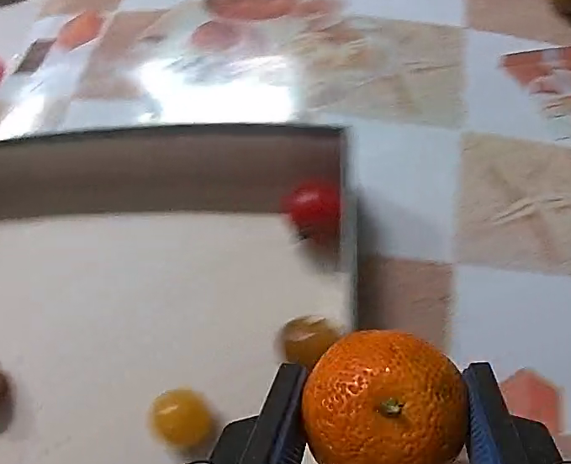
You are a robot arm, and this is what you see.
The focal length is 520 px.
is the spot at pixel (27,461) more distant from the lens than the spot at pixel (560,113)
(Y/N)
N
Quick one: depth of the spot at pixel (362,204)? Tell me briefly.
The camera is 21 centimeters from the spot at pixel (362,204).
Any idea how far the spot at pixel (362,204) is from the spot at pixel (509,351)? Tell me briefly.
Approximately 8 centimeters.
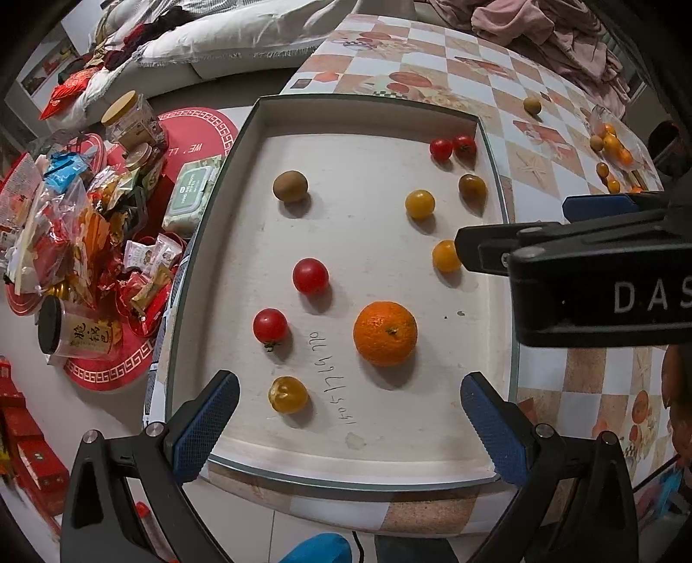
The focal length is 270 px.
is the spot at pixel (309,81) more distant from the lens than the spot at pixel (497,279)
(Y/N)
Y
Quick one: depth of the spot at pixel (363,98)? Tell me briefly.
The camera is 19 centimeters from the spot at pixel (363,98).
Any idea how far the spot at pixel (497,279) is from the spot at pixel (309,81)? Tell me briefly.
Approximately 30 centimeters.
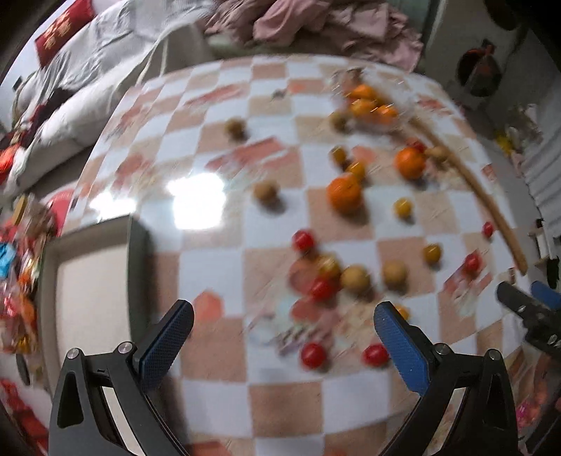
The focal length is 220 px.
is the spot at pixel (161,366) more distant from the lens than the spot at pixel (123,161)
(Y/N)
N
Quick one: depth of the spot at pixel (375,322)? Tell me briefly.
The camera is 11 centimeters from the spot at pixel (375,322).
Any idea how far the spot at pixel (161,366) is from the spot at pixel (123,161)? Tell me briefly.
Approximately 32 centimeters.
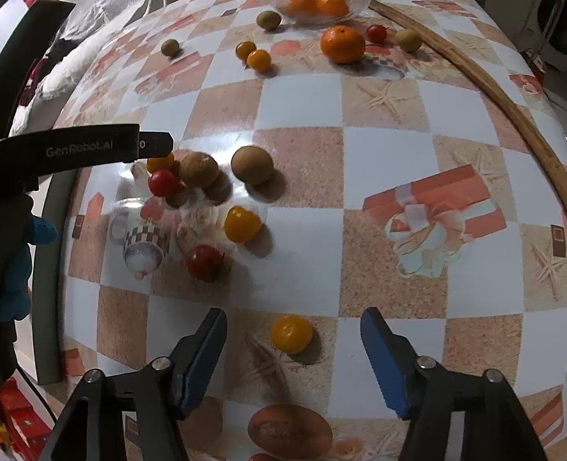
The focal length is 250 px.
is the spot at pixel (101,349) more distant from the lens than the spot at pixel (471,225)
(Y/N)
Y
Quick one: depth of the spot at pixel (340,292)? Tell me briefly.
The camera is 14 centimeters from the spot at pixel (340,292).
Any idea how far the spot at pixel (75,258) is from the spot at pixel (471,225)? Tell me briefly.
Approximately 34 centimeters.
